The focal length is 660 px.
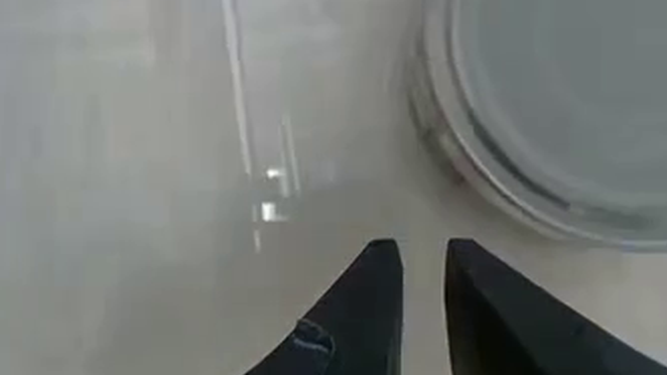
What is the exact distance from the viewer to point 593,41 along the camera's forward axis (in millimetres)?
113

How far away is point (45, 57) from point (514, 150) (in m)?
0.111

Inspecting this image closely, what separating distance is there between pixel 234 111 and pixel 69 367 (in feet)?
0.223

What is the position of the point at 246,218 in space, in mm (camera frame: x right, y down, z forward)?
(-20, 7, 153)

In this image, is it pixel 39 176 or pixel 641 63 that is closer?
pixel 641 63

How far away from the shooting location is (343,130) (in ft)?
0.507

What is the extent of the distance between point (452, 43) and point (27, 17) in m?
0.104

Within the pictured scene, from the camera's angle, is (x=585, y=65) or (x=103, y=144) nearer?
(x=585, y=65)

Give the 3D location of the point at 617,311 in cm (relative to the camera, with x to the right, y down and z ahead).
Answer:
(6.7, 2.9, 15.1)

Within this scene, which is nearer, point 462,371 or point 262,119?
point 462,371

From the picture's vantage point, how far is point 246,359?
0.493 feet

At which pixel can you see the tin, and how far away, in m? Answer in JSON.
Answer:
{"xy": [631, 25], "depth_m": 0.114}

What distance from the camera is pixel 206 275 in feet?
0.498

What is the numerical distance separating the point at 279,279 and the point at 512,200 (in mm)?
61

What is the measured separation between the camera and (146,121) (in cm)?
15.5

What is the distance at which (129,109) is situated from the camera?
0.155 m

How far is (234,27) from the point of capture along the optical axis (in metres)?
0.157

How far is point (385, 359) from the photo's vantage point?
6.7cm
